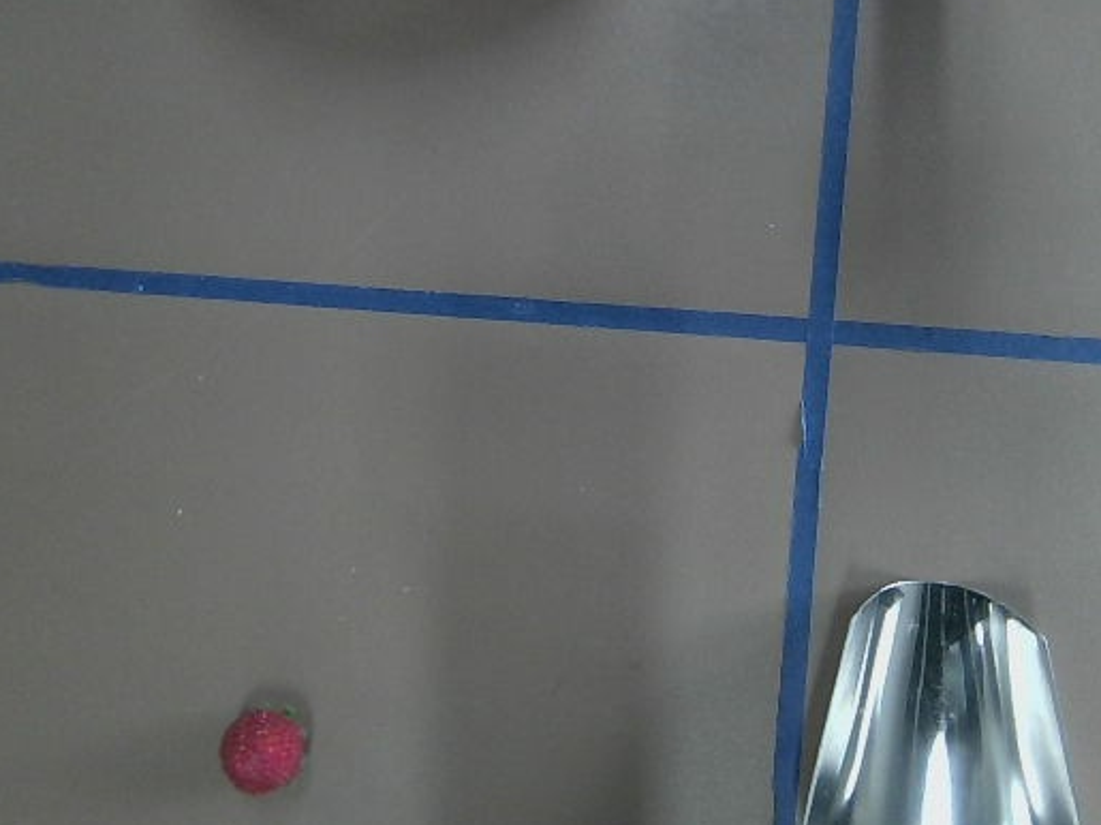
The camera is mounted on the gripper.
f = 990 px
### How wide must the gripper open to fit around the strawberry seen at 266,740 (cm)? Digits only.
3.1

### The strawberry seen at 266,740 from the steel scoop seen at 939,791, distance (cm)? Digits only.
25.4

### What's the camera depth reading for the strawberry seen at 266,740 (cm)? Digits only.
38.2

